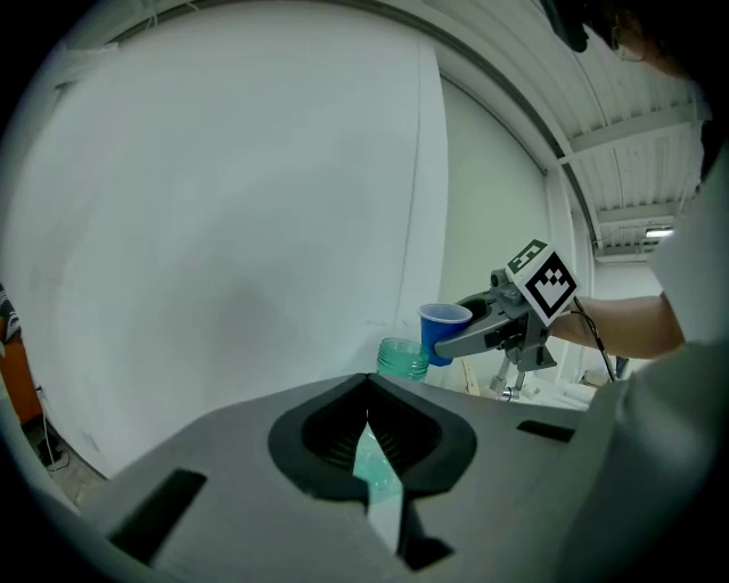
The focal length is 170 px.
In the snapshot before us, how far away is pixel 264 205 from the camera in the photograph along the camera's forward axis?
0.797ft

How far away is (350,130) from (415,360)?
433 millimetres

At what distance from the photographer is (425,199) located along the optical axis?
0.334 m

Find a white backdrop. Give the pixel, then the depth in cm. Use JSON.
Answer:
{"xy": [227, 205], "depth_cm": 22.3}

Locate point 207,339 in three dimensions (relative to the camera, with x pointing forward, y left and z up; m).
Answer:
(0.220, 0.259, -0.082)

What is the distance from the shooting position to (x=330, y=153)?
27.1 centimetres

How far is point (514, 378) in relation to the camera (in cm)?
39.4

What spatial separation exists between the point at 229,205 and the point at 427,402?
353mm

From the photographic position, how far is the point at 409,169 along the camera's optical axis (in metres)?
0.321

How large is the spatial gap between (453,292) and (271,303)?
19.95 inches

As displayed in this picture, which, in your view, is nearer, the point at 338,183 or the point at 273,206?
the point at 273,206

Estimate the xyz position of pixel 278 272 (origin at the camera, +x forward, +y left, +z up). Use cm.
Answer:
(25.5, 13.7, 2.8)

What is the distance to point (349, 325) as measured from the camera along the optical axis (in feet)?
0.959

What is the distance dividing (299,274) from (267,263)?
5.4cm

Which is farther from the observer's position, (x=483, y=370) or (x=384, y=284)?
(x=483, y=370)

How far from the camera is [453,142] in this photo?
1.790ft

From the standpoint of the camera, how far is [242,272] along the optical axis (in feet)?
0.778

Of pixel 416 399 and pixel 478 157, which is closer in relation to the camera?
pixel 416 399
